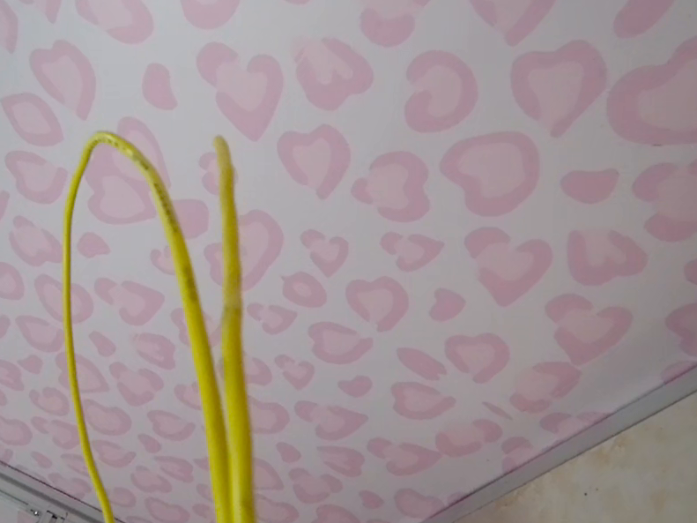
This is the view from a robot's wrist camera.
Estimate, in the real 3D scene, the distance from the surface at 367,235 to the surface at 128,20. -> 26.3 centimetres
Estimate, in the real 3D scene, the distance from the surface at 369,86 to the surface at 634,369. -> 35.1 centimetres
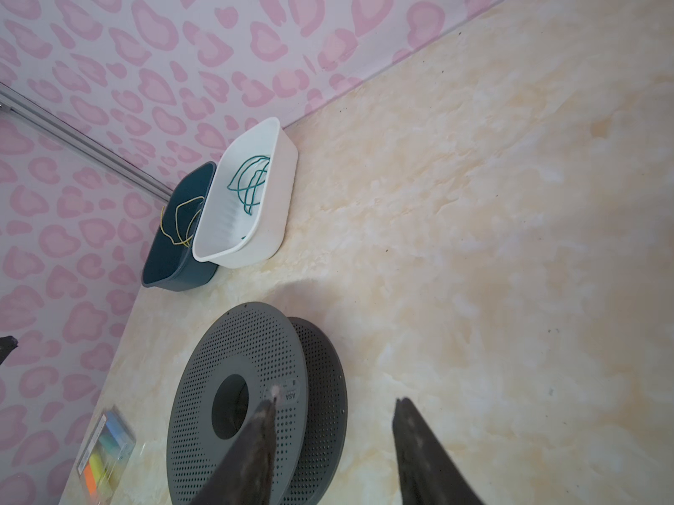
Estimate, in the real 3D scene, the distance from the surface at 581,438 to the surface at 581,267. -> 11.4 centimetres
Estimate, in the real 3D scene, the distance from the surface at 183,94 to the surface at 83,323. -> 54.9 centimetres
